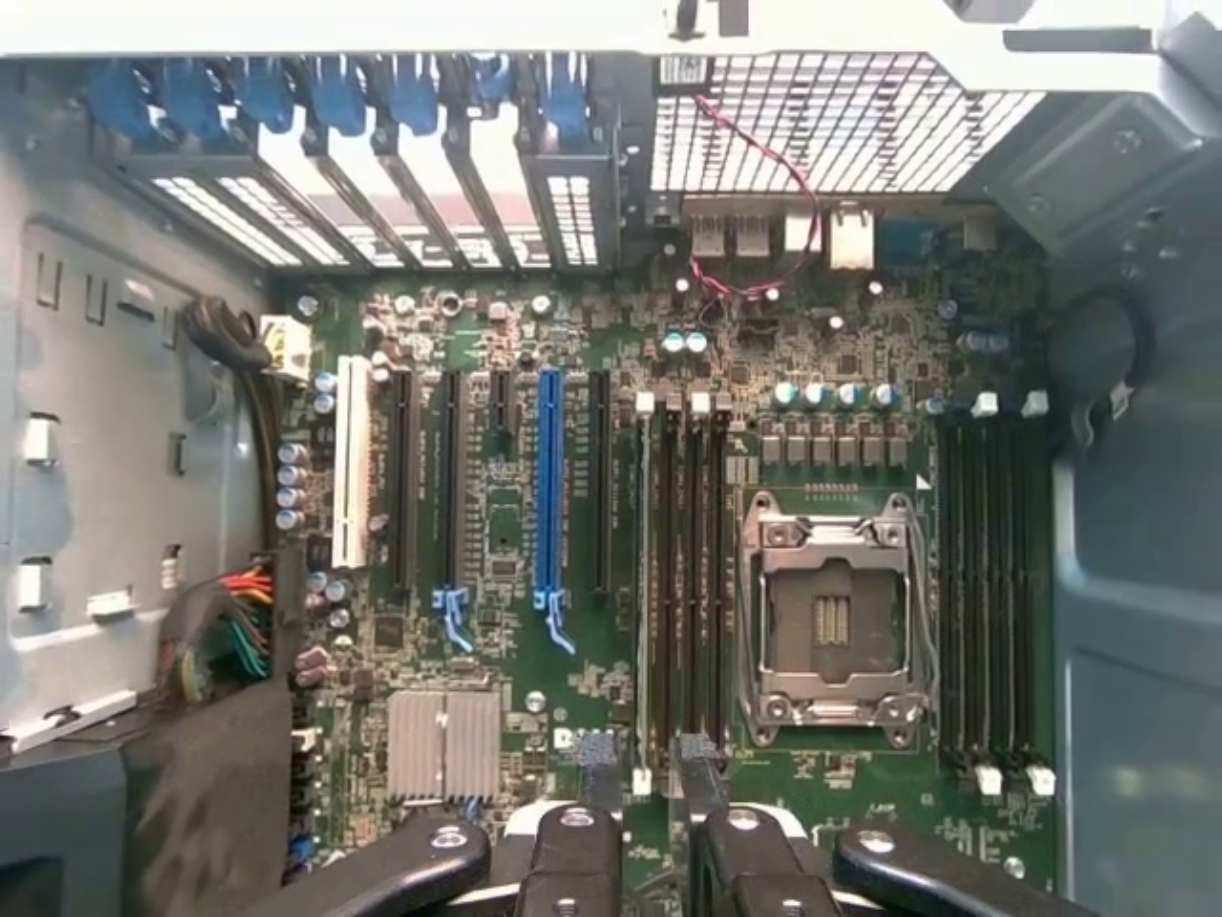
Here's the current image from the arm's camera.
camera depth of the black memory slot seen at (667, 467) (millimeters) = 312
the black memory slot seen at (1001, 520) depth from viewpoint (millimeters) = 307
